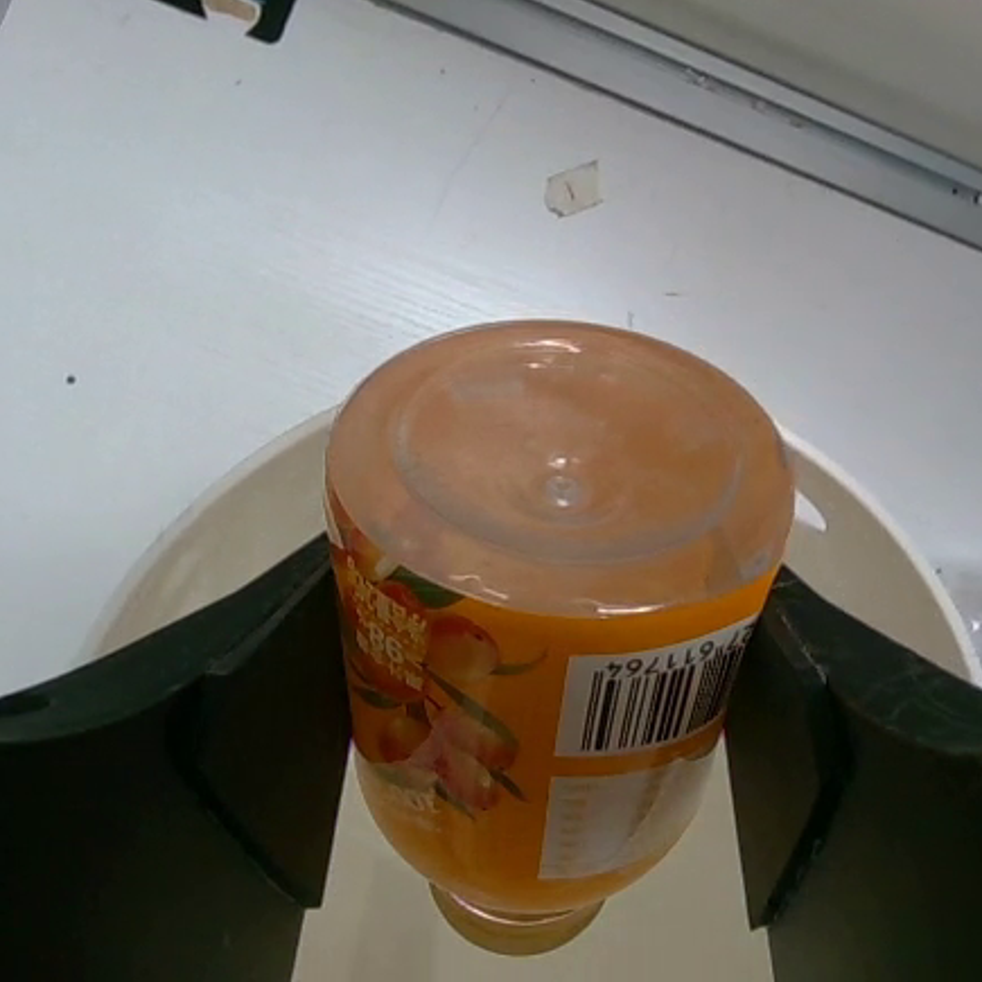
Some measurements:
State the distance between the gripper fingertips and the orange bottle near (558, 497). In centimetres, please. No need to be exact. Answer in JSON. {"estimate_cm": 5}
